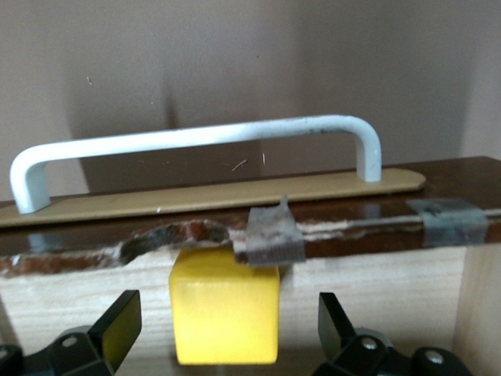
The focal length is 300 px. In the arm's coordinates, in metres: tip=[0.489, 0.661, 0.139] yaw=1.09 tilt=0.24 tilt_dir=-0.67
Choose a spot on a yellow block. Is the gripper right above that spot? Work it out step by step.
Yellow block: at (223, 301)
Spot straight below the gripper: (232, 299)
Error right in the picture ≈ -0.001 m
Error up in the picture ≈ 0.019 m
Picture right, in the arm's axes = (cos(yaw), sin(yaw)) = (cos(1.09), sin(1.09)) = (0.462, 0.887)
Picture up, in the arm's axes = (-sin(yaw), cos(yaw)) = (-0.887, 0.462)
Move = error right × picture right + error up × picture up = -0.001 × (0.462, 0.887) + 0.019 × (-0.887, 0.462) = (-0.017, 0.008) m
Goal = tip + move = (0.489, 0.661) + (-0.017, 0.008) = (0.472, 0.669) m
Distance to move = √((-0.017)² + 0.008²) = 0.019 m
Lined up (within 0.02 m)? 0.019 < 0.02, so yes
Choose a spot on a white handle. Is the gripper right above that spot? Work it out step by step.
White handle: at (28, 183)
Spot straight below the gripper: (232, 299)
Error right in the picture ≈ -0.089 m
Error up in the picture ≈ 0.069 m
Picture right, in the arm's axes = (cos(yaw), sin(yaw)) = (cos(1.09), sin(1.09)) = (0.462, 0.887)
Picture up, in the arm's axes = (-sin(yaw), cos(yaw)) = (-0.887, 0.462)
Move = error right × picture right + error up × picture up = -0.089 × (0.462, 0.887) + 0.069 × (-0.887, 0.462) = (-0.102, -0.047) m
Goal = tip + move = (0.489, 0.661) + (-0.102, -0.047) = (0.387, 0.614) m
Distance to move = √((-0.102)² + (-0.047)²) = 0.112 m
Lined up (within 0.02 m)? 0.112 ≥ 0.02, so no
